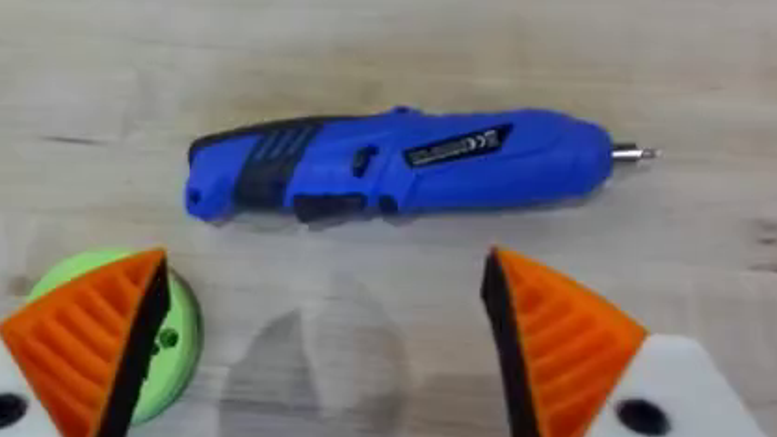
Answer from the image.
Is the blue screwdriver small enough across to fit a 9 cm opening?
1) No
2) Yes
2
